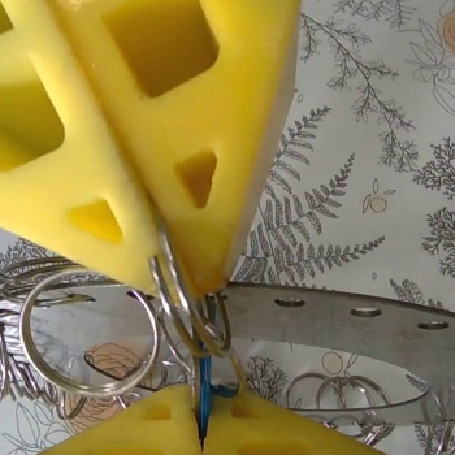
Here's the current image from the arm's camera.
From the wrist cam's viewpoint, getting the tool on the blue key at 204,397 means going up.
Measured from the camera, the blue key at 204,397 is 8 cm away.
